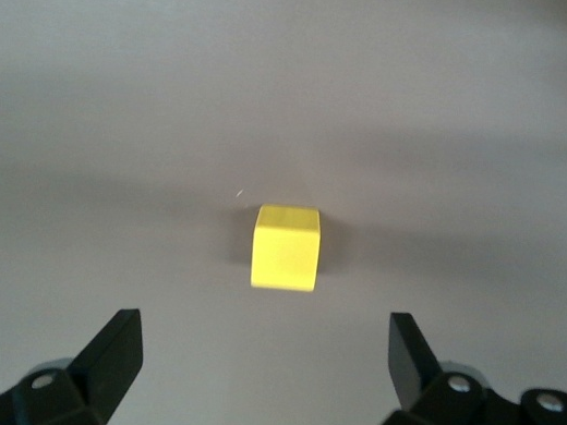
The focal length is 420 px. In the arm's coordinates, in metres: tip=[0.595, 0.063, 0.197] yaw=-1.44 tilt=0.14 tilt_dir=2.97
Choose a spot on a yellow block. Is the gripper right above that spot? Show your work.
Yellow block: pixel (288, 232)
Going straight down, the gripper lands at: (291, 184)
Gap right in the picture ≈ 0.000 m
Gap up in the picture ≈ -0.023 m
Picture right, in the arm's axes = (cos(yaw), sin(yaw)) = (cos(-1.44), sin(-1.44)) = (0.130, -0.991)
Picture up, in the arm's axes = (-sin(yaw), cos(yaw)) = (0.991, 0.130)
Move = gap right × picture right + gap up × picture up = 0.000 × (0.130, -0.991) + (-0.023) × (0.991, 0.130) = (-0.023, -0.003) m
Goal = tip + move = (0.595, 0.063) + (-0.023, -0.003) = (0.572, 0.060) m
Distance to move = √((-0.023)² + (-0.003)²) = 0.023 m
Lined up (within 0.02 m)? 0.023 ≥ 0.02, so no
